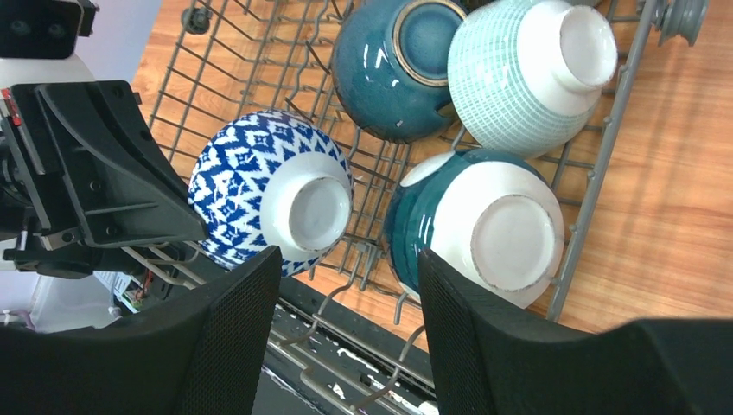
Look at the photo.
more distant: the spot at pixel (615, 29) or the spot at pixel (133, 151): the spot at pixel (615, 29)
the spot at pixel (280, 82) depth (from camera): 45.9 centimetres
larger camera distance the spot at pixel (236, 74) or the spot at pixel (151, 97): the spot at pixel (151, 97)
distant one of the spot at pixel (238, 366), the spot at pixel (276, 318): the spot at pixel (276, 318)
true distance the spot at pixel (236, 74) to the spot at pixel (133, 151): 32.4 centimetres
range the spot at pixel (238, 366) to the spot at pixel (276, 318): 31.5 centimetres
